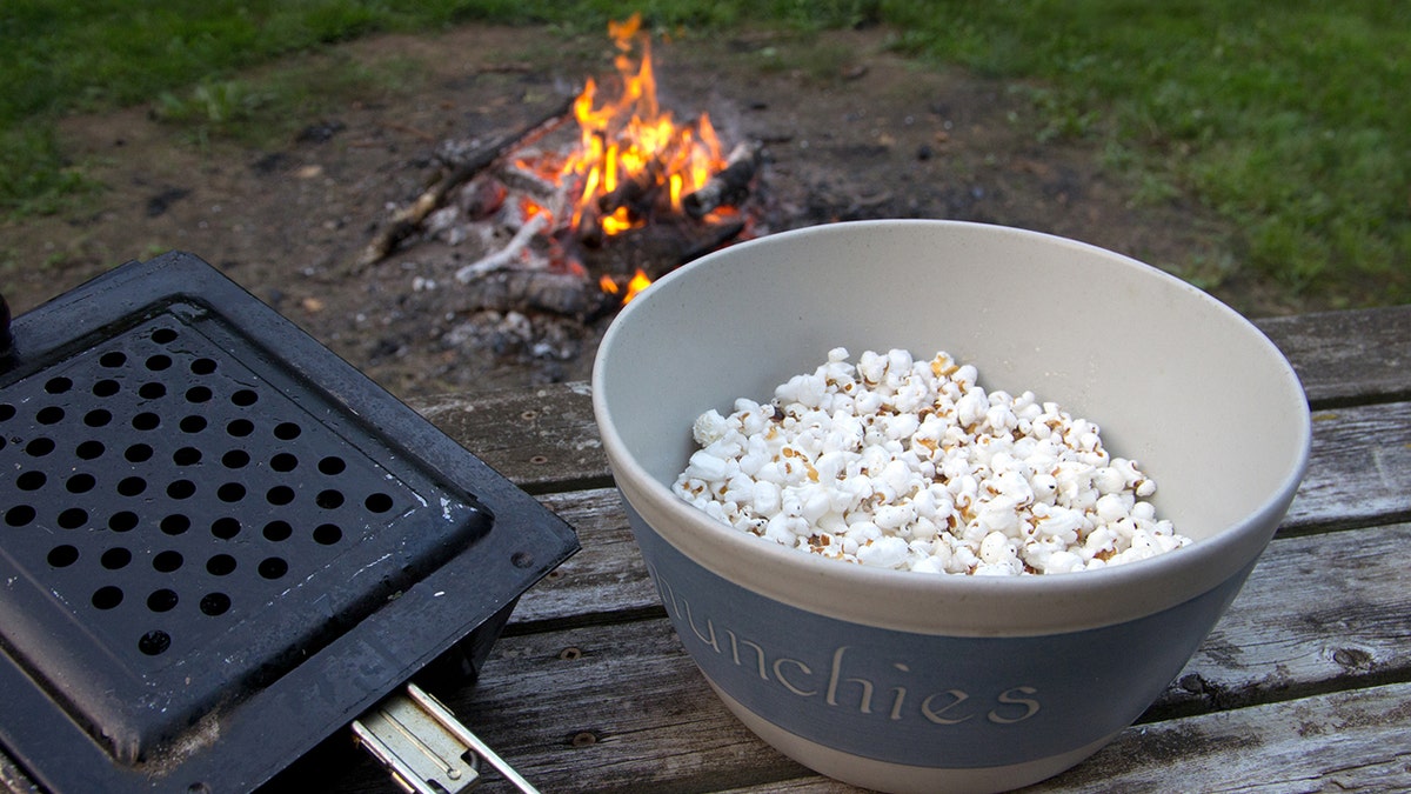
the fire pit at (584, 199) to the burning log at (454, 181) dist - 0.29m
distance camera to the burning log at (454, 181) - 2.74m
range to the fire pit - 2.58m
